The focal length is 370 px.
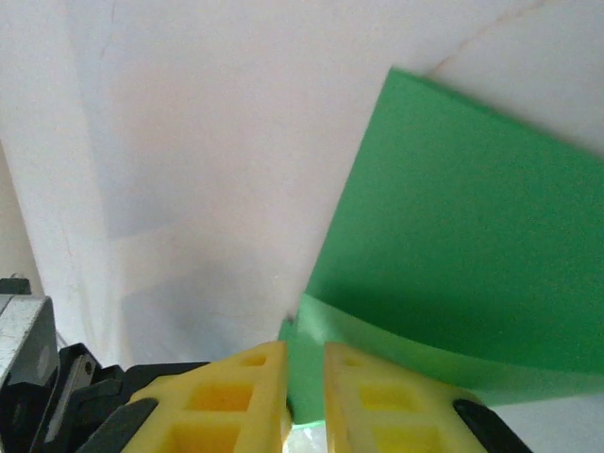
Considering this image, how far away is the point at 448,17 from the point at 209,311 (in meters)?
0.166

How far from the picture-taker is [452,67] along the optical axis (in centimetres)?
8.1

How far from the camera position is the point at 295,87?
0.371ft

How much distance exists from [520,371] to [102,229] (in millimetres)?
282

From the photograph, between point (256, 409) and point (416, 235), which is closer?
point (256, 409)

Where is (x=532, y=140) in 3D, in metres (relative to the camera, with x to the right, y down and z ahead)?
(0.046, -0.017, 0.073)

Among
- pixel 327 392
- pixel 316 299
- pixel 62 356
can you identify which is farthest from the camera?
pixel 62 356

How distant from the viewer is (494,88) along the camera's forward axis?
0.076 metres

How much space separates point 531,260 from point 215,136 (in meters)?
0.117

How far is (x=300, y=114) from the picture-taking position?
0.114 m

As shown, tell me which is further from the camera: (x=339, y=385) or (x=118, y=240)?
(x=118, y=240)

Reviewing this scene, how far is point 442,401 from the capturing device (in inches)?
2.49

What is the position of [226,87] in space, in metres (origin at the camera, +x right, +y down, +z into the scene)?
(-0.027, -0.051, 0.135)

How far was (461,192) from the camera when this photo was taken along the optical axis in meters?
0.085

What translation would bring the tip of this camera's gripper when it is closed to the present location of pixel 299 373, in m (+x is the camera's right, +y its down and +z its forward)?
(-0.002, 0.023, 0.048)

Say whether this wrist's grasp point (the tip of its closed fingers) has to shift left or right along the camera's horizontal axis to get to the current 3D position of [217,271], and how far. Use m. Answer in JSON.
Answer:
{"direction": "left", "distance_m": 0.041}

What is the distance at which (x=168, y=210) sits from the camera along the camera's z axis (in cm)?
19.5

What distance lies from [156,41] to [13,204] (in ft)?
1.648

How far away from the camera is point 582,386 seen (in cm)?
7.9

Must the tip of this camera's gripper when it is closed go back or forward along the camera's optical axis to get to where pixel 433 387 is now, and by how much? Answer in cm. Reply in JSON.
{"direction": "back", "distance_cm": 2.5}

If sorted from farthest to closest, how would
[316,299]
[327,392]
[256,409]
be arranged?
[316,299] → [327,392] → [256,409]

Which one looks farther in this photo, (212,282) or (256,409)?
(212,282)

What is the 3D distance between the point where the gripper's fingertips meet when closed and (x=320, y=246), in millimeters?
41

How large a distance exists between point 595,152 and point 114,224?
0.871 feet

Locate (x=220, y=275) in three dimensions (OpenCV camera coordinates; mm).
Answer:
(-38, 23, 175)

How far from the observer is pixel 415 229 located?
0.314 ft

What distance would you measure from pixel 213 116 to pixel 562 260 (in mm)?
123
